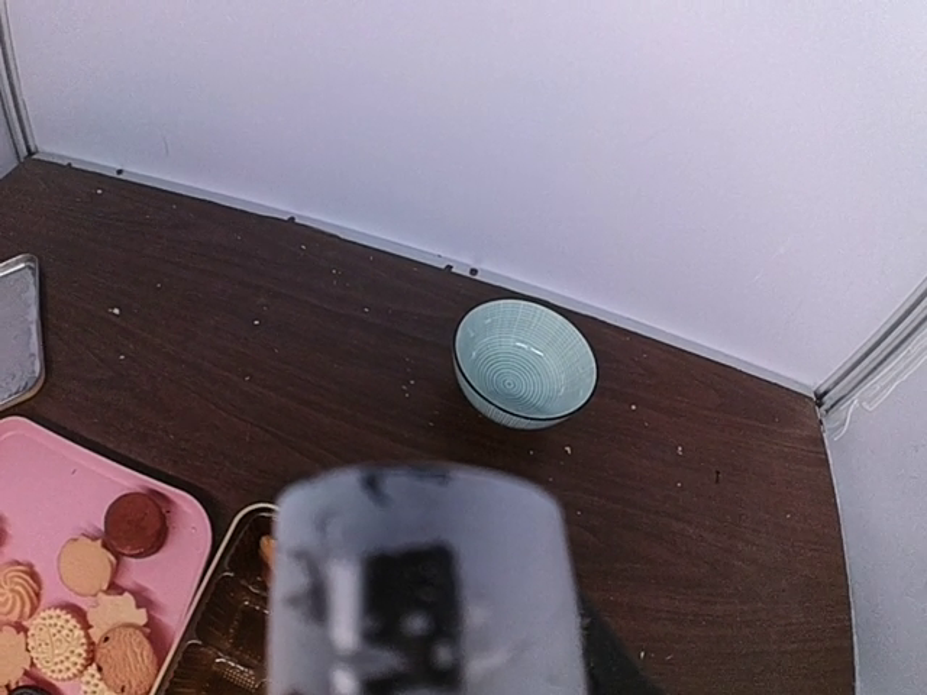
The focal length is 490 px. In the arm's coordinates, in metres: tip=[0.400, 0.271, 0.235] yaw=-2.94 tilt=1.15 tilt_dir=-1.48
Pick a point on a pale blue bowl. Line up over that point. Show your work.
Pale blue bowl: pixel (523, 361)
Where the gripper would land: (400, 669)
Offset right in the image ≈ 0.085 m
Offset up in the image ≈ 0.235 m
Image right, in the arm's axes = (cos(yaw), sin(yaw)) = (cos(-2.94), sin(-2.94)) = (-0.980, -0.200)
Image up, in the arm's axes = (-sin(yaw), cos(yaw)) = (0.200, -0.980)
Move = offset right * image right + offset up * image up = 0.085 * (-0.980, -0.200) + 0.235 * (0.200, -0.980) = (-0.036, -0.247) m
Goal = tip + move = (0.400, 0.271) + (-0.036, -0.247) = (0.364, 0.024) m
Distance to move = sqrt((-0.036)^2 + (-0.247)^2) = 0.250 m
Already lined up (within 0.02 m)? 0.250 >= 0.02, so no
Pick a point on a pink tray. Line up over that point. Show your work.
Pink tray: pixel (60, 488)
Where the gripper would land: (400, 669)
Offset right in the image ≈ -0.254 m
Offset up in the image ≈ 0.073 m
Image right, in the arm's axes = (cos(yaw), sin(yaw)) = (cos(-2.94), sin(-2.94)) = (-0.980, -0.200)
Image up, in the arm's axes = (-sin(yaw), cos(yaw)) = (0.200, -0.980)
Move = offset right * image right + offset up * image up = -0.254 * (-0.980, -0.200) + 0.073 * (0.200, -0.980) = (0.264, -0.021) m
Goal = tip + move = (0.400, 0.271) + (0.264, -0.021) = (0.664, 0.250) m
Distance to move = sqrt(0.264^2 + (-0.021)^2) = 0.265 m
Already lined up (within 0.02 m)? 0.265 >= 0.02, so no
